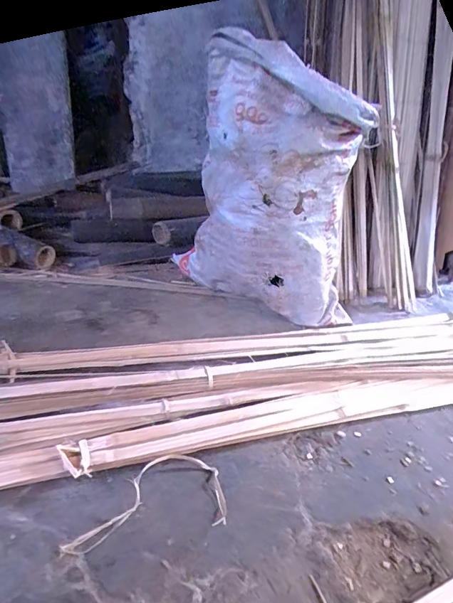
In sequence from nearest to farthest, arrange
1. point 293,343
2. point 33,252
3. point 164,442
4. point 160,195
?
point 164,442 < point 293,343 < point 33,252 < point 160,195

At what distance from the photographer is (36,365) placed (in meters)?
0.86

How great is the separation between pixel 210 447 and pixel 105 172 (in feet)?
3.91

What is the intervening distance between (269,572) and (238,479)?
146mm

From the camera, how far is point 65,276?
1243 millimetres

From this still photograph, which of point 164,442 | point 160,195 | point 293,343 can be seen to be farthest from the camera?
point 160,195

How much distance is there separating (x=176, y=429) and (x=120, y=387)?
132mm

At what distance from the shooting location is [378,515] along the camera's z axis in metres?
0.67

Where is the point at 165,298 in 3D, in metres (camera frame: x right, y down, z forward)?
(-0.180, -0.009, 1.202)

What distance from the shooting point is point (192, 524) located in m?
0.61

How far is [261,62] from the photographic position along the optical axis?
2.768 ft

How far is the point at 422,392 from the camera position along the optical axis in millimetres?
908

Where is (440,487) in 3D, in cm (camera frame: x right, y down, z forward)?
(38.2, 33.3, 72.8)

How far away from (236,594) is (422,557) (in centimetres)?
29.6

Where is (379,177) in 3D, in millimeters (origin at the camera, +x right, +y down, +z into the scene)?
(459, -371, 1218)

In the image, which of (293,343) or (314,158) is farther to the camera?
(293,343)

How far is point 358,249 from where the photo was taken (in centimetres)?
125.7

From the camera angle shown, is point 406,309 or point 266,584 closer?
point 266,584

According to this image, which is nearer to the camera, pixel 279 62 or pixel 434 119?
pixel 279 62

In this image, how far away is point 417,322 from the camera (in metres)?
1.12

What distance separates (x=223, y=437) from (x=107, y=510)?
228 millimetres

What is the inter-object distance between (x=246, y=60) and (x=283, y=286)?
20.26 inches

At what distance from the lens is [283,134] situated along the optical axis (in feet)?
2.87
